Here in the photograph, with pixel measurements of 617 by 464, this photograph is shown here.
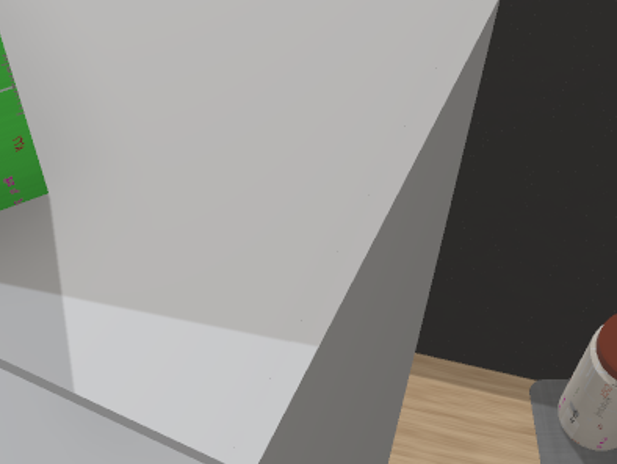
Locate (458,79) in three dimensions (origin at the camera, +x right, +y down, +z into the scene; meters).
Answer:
(0.058, -0.059, 0.437)

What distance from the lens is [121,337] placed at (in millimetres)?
373

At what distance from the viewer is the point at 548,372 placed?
1681 mm

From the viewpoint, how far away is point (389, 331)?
0.55 metres

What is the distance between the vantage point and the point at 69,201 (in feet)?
1.32

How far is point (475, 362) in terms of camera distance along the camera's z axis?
1712 millimetres

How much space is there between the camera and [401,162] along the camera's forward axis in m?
0.41

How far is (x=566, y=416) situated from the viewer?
994mm

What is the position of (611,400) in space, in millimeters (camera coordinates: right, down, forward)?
(246, 137, 915)

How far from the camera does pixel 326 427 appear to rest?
0.47 meters

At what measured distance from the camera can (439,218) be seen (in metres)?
0.57

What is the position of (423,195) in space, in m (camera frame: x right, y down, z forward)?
(0.048, -0.015, 0.474)
